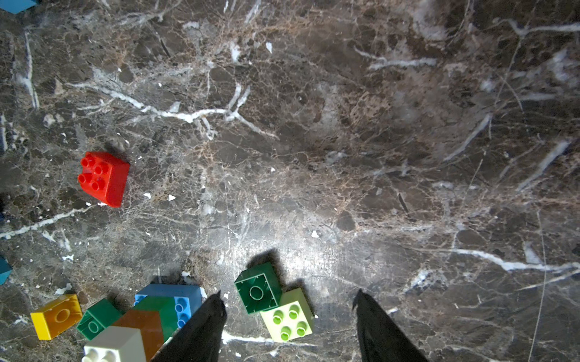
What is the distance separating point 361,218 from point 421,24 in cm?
14.6

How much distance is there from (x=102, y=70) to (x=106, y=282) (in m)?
0.22

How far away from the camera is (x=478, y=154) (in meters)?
0.16

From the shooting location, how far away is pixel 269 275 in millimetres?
186

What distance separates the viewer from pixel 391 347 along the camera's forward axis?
6.3cm

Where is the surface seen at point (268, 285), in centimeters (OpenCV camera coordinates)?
(-1.8, 8.5, 18.7)

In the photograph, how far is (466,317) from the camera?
6.93 inches

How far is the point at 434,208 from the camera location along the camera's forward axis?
0.551ft

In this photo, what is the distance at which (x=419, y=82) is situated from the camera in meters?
0.16

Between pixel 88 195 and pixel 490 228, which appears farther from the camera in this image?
pixel 88 195

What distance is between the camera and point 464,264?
0.17m

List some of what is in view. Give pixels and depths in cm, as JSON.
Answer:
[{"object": "pale brick", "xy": [287, 315], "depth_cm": 18.4}, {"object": "dark green brick", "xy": [258, 287], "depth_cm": 18.2}]

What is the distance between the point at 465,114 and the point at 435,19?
0.07 m

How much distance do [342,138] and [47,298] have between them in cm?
41.0

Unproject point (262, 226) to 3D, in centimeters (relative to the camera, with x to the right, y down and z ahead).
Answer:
(-2.3, 3.7, 19.7)

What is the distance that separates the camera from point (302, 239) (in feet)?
0.63

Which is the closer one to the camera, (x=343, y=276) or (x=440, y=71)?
(x=440, y=71)

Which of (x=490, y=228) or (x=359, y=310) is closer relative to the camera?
(x=359, y=310)
